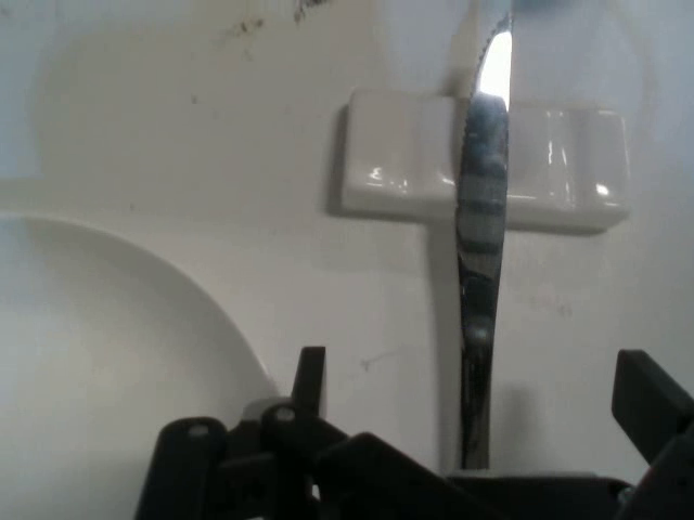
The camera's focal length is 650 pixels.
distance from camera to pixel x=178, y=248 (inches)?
roughly 9 in
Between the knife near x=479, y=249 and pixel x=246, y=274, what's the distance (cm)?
roughly 9 cm
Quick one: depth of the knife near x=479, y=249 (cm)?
roughly 24 cm
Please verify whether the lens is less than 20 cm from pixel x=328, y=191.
nope
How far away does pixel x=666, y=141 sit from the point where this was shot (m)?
roughly 0.26 m
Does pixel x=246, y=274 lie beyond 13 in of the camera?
nope
